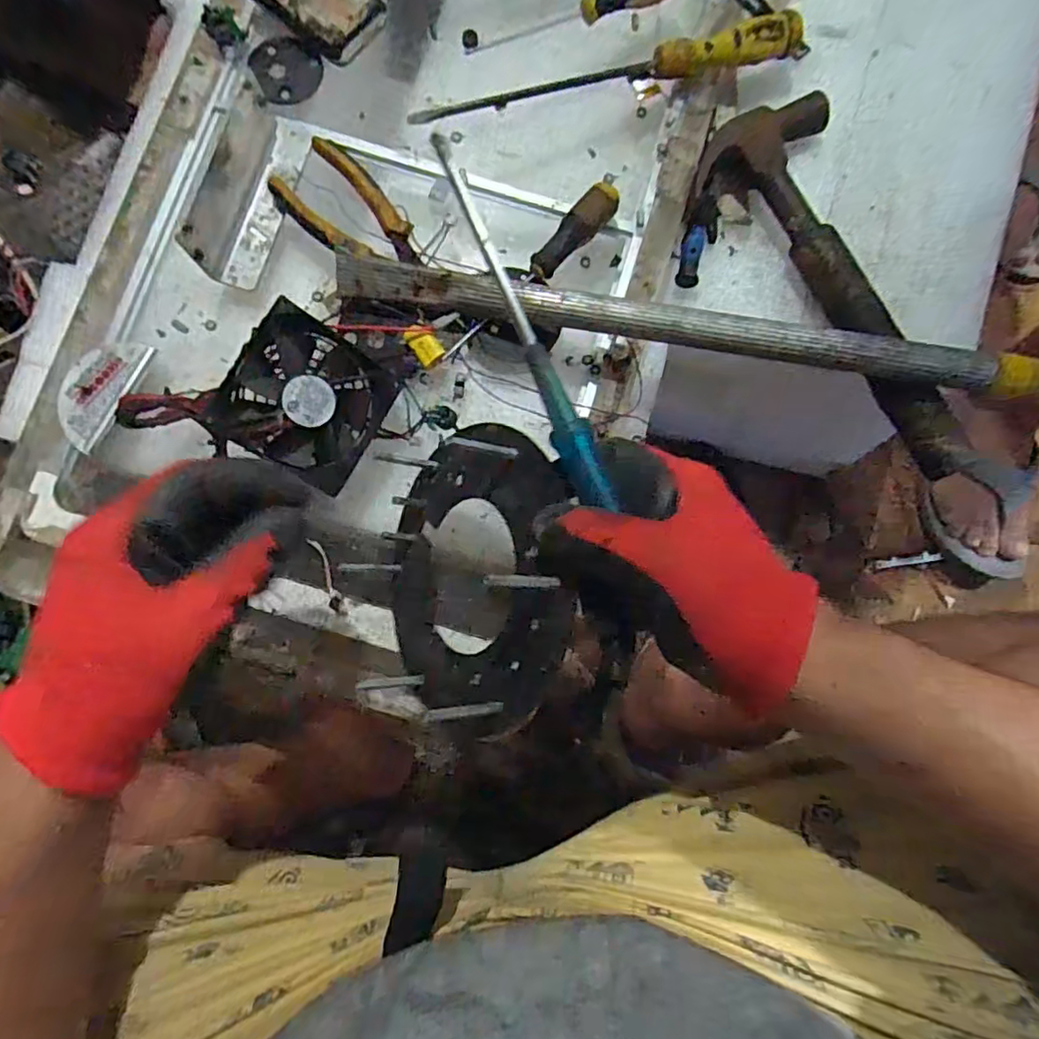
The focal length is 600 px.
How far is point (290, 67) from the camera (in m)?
0.455
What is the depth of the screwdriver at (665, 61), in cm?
45.5
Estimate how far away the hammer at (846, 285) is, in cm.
43.1
